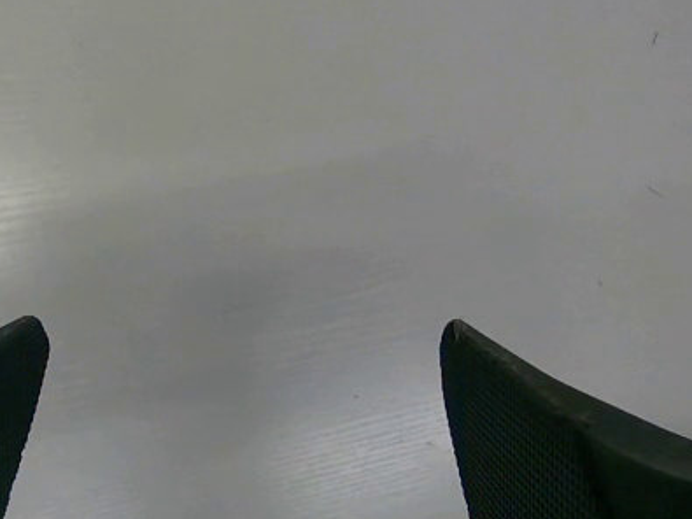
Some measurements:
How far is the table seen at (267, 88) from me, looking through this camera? ~0.349 meters
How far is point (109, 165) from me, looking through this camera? ~0.316 meters
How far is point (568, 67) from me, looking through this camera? ~0.430 meters
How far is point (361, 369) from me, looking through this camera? ~0.375 meters
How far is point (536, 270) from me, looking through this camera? ~0.423 meters
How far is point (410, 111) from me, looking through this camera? ~0.384 meters
